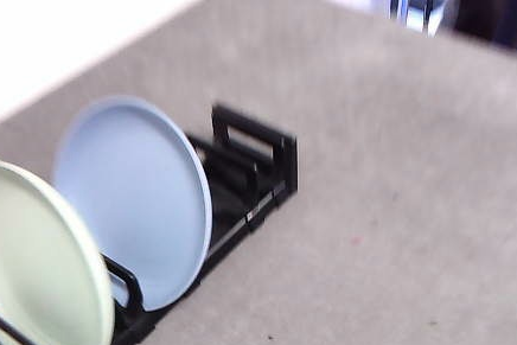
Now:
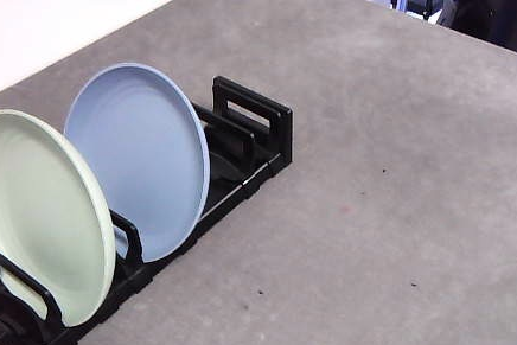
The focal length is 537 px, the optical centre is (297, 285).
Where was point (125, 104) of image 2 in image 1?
[119, 145]
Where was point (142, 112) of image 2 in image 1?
[138, 152]
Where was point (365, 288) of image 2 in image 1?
[381, 329]
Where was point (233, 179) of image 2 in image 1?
[236, 213]
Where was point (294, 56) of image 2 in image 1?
[295, 74]
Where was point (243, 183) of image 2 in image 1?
[247, 217]
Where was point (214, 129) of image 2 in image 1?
[213, 160]
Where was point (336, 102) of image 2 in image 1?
[341, 123]
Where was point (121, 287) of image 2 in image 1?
[122, 338]
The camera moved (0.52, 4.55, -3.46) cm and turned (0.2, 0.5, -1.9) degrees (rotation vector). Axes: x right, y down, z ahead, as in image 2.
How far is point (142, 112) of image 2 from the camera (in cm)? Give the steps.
Match in image 1: (138, 152)
Lens distortion: small
Without the rotation = (138, 152) rotated by (-0.2, -0.5, 1.9) degrees = (138, 148)
Disparity in y = 148 − 112 = 36 px
Pixels from centre = 148 − 285 = -137 px
Depth = (focal length × move down − pixels from centre × move ahead) / disparity = (537 × 4.55 − (-137) × (-3.46)) / 36 = (2443.35 − 474.02) / 36 = 1969.33 / 36 = 54.7 cm
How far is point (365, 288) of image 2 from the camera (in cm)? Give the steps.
Match in image 1: (381, 329)
Lens distortion: small
Without the rotation = (381, 329) rotated by (-0.2, -0.5, 1.9) degrees = (375, 334)
Disparity in y = 334 − 288 = 46 px
Pixels from centre = 334 − 285 = 49 px
Depth = (focal length × move down − pixels from centre × move ahead) / disparity = (537 × 4.55 − 49 × (-3.46)) / 46 = (2443.35 − (-169.54)) / 46 = 2612.89 / 46 = 56.8 cm
